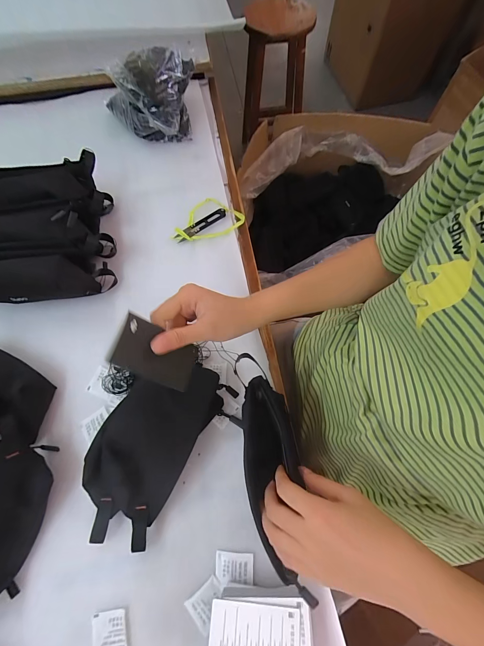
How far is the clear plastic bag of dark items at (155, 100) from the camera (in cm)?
55.9
